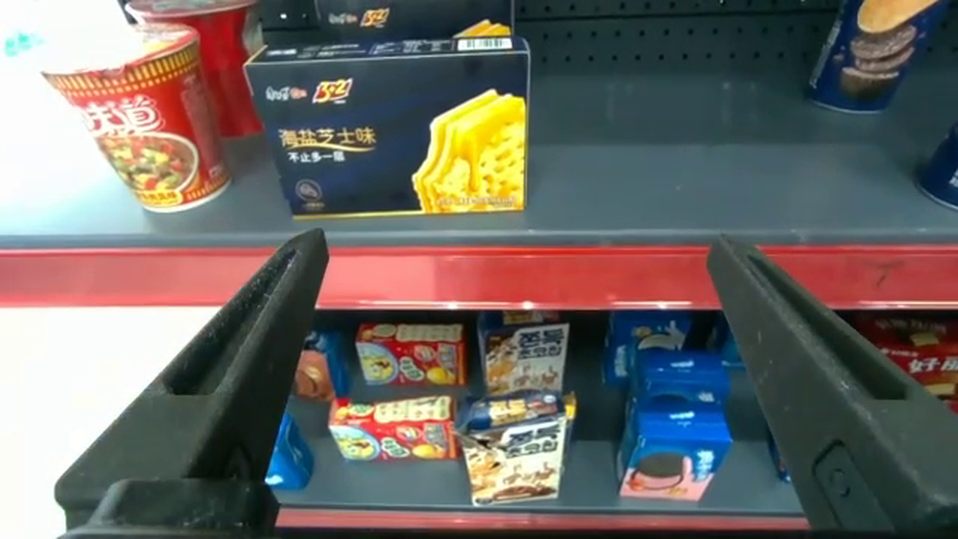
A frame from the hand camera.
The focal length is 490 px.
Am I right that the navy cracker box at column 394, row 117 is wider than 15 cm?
no
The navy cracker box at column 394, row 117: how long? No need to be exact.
16 cm, roughly.
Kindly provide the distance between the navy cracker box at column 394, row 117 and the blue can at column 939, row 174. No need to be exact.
Close to 36 cm.
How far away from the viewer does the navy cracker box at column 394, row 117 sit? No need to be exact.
About 29 cm from the camera.
